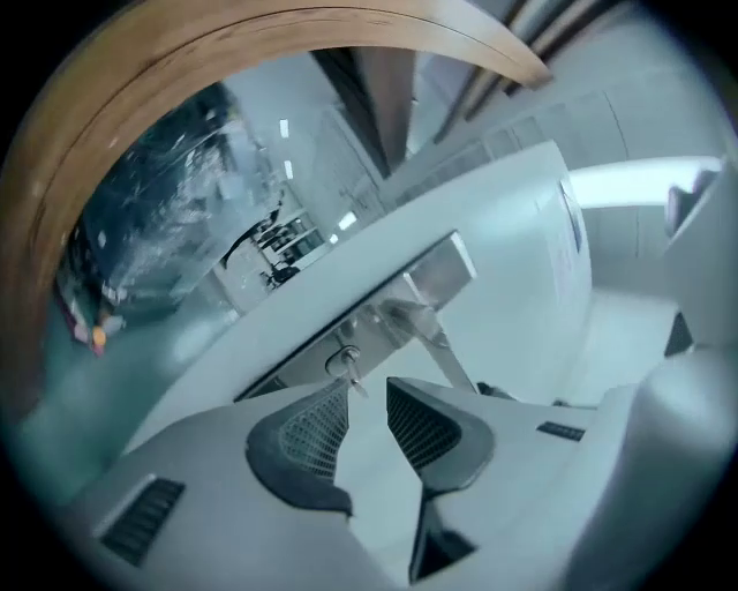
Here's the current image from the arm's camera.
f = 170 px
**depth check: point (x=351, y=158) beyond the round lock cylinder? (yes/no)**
Yes.

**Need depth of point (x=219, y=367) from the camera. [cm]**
Roughly 14.2 cm.

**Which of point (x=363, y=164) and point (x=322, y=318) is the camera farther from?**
Point (x=363, y=164).

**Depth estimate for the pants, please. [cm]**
I can't spot any pants.

